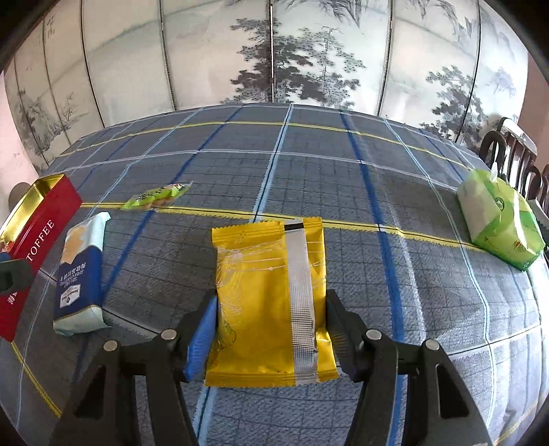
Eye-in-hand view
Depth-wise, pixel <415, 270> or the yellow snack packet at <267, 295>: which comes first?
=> The yellow snack packet at <267, 295>
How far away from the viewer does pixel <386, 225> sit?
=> About 6.5 inches
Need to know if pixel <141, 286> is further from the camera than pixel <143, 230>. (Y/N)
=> N
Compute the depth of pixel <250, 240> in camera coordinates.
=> About 5.0 inches
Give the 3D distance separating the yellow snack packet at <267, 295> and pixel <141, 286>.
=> About 3.7 inches
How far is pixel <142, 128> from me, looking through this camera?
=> About 14.3 inches
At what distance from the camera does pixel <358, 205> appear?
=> About 7.1 inches
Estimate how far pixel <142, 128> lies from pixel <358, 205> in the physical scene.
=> About 18.3 inches
